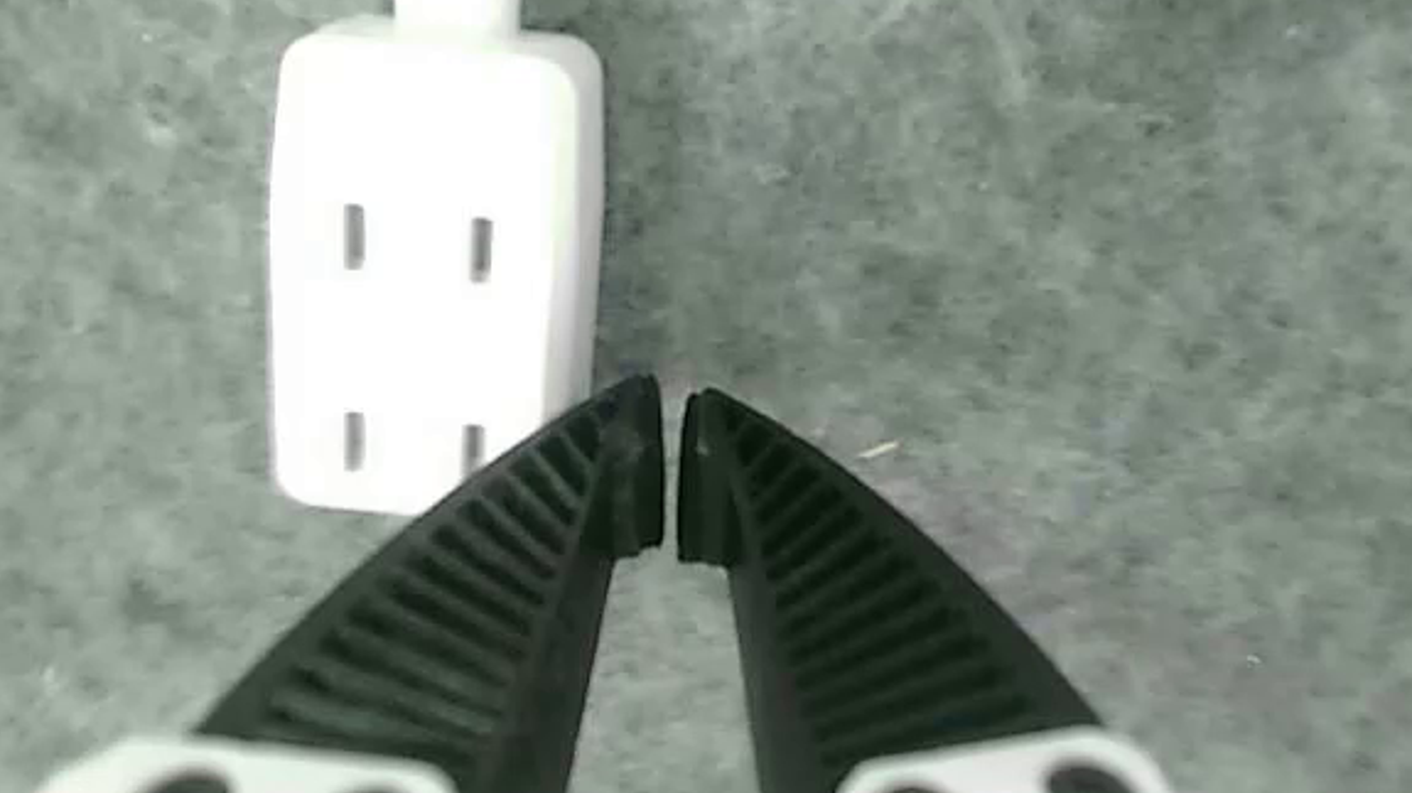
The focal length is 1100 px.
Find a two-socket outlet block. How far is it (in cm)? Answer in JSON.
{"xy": [435, 295], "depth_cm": 10.5}
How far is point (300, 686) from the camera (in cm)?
8.2
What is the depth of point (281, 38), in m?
0.12
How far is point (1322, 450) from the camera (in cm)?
13.0
